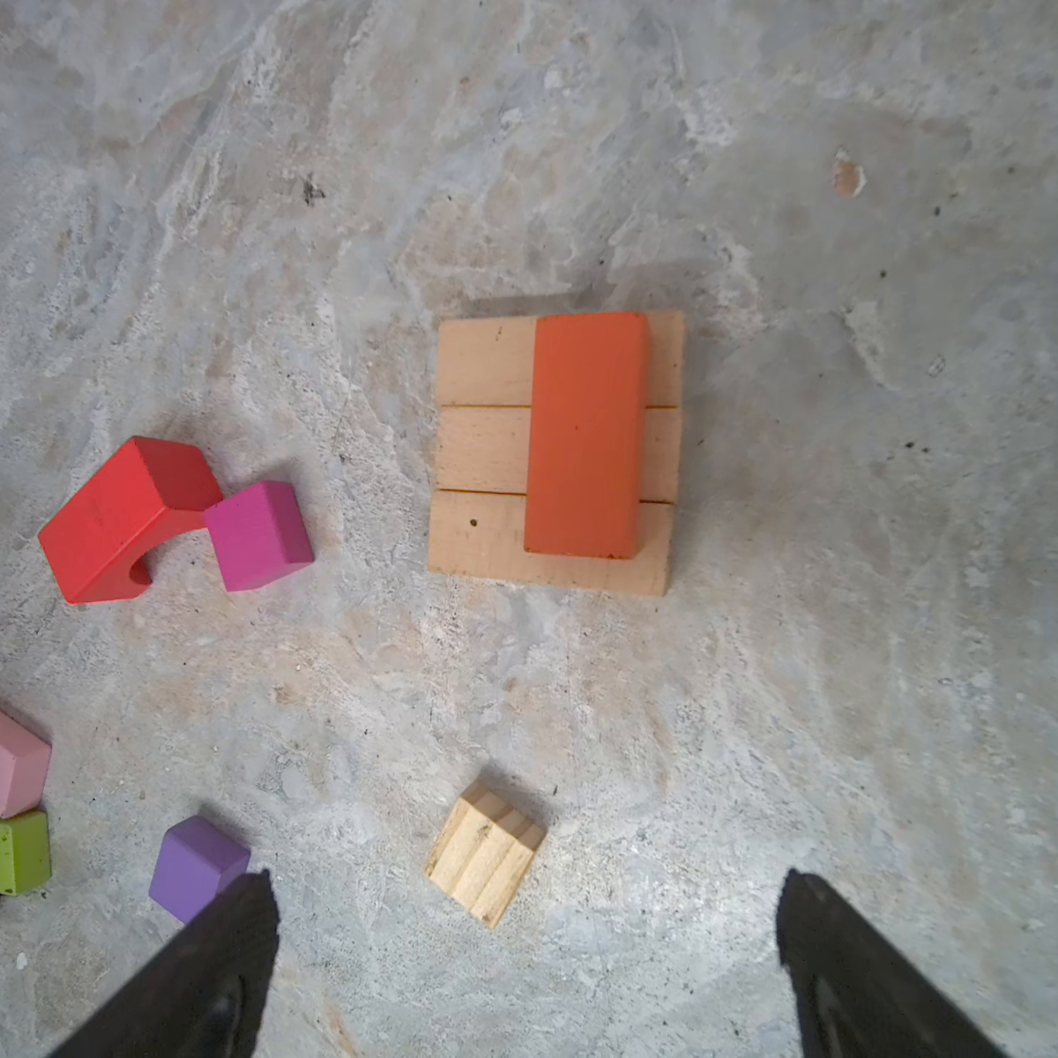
Scanning the photo from top to bottom, which of the small tan cube located at column 492, row 839 or the magenta cube located at column 257, row 531 would you reach first?
Answer: the magenta cube
If you had to point to where the magenta cube located at column 257, row 531 isn't, would you point left or right of centre?
Answer: right
If this photo were rotated 90 degrees clockwise, would the orange block located at column 592, row 350 be above or below the magenta cube located at column 257, row 531?
Answer: below
